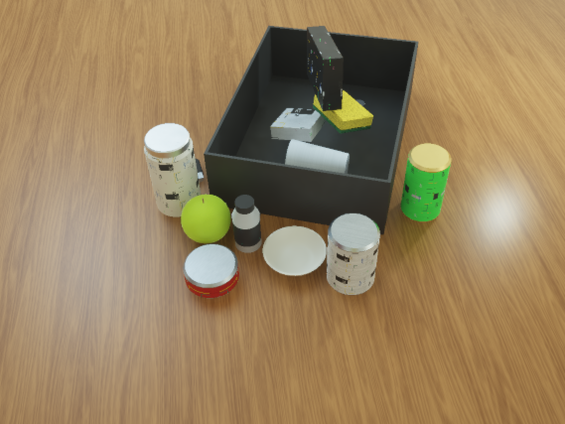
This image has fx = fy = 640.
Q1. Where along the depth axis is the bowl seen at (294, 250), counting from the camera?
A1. 104.1 cm

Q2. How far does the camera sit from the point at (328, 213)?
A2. 106.2 cm

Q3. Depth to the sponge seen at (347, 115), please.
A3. 111.7 cm

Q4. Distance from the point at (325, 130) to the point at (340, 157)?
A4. 16.0 cm

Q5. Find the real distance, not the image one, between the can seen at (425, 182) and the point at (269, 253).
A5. 26.9 cm

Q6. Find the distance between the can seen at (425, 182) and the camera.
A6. 101.1 cm

